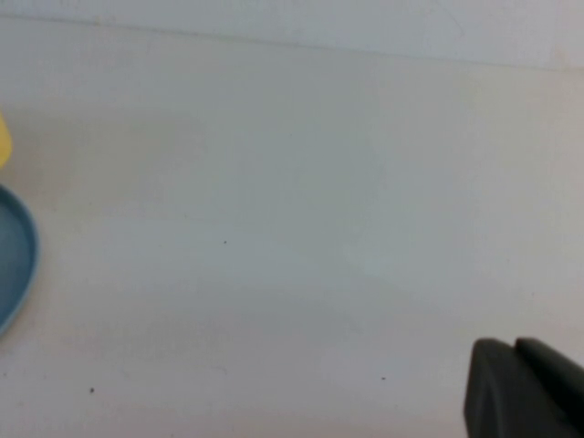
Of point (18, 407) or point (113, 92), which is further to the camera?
point (113, 92)

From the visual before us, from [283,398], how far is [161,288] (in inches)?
3.66

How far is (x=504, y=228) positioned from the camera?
1.281 feet

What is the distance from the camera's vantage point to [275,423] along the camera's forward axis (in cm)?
25.8

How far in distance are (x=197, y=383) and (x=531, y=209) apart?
28.0 cm

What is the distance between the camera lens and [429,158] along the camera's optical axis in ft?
1.462

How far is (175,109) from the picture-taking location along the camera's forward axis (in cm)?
45.3

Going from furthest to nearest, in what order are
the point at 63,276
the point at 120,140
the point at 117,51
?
the point at 117,51, the point at 120,140, the point at 63,276

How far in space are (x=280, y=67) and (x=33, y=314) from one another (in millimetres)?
340

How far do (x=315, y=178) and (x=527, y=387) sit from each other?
0.319 m

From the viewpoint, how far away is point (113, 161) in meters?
0.390

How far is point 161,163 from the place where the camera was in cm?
39.4

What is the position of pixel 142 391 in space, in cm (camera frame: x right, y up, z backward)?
(-6.9, -7.5, -26.2)

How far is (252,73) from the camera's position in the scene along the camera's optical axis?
1.690 ft

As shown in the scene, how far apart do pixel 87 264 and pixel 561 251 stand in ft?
1.005

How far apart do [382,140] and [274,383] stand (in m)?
0.251

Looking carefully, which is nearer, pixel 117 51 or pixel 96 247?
pixel 96 247

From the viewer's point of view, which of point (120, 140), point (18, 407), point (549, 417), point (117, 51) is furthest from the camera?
point (117, 51)

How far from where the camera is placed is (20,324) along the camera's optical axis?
280 millimetres

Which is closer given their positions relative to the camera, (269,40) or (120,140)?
(120,140)

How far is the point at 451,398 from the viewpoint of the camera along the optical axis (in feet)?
0.923

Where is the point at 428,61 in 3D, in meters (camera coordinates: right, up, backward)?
(0.145, 0.177, -0.583)

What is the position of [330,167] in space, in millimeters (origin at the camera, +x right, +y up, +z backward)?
(31, 48, -418)
